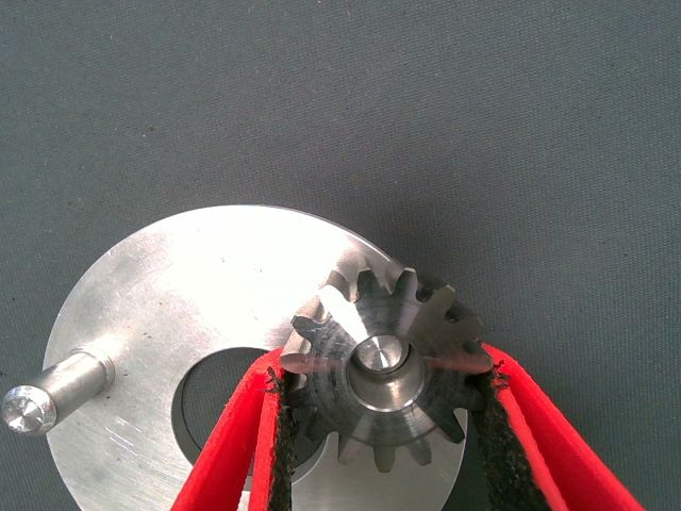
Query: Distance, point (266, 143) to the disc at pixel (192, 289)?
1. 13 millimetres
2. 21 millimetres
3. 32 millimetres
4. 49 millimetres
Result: 4.
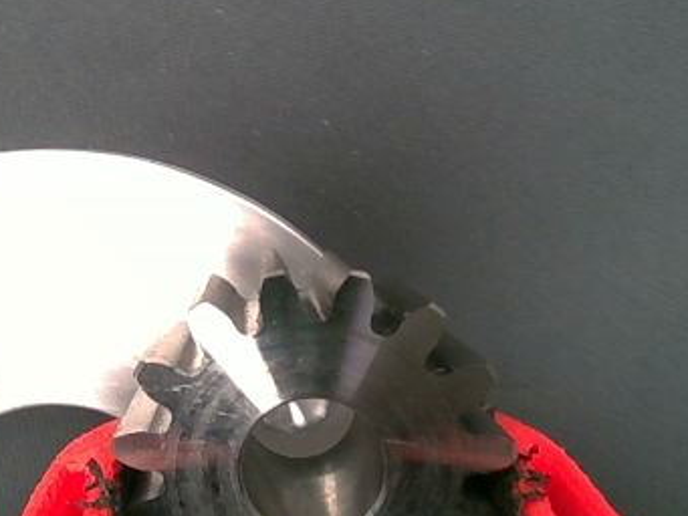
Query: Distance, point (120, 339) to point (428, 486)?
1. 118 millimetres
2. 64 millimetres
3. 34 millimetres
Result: 2.
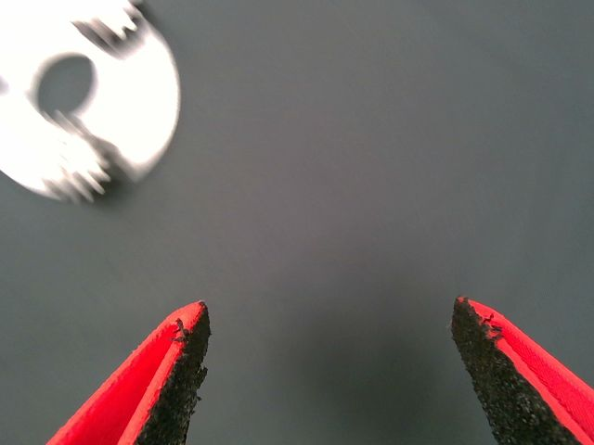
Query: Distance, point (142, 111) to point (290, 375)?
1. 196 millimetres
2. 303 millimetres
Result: 1.
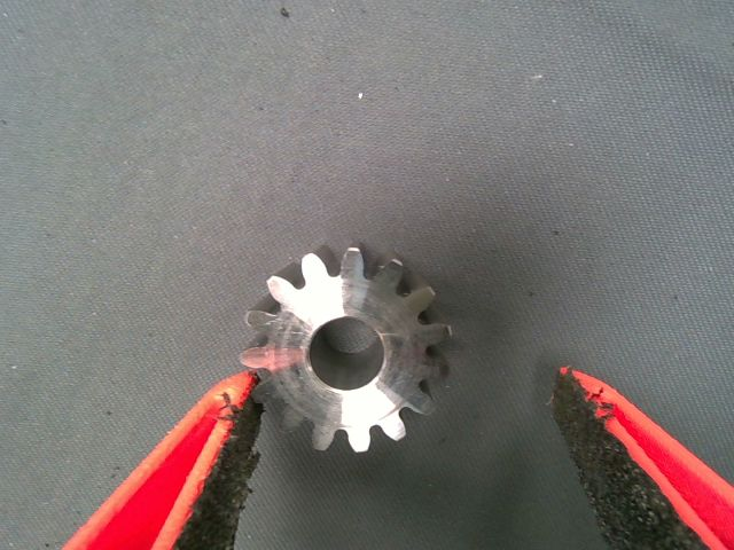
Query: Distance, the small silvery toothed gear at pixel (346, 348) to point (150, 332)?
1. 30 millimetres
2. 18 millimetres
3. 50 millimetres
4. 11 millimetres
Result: 3.
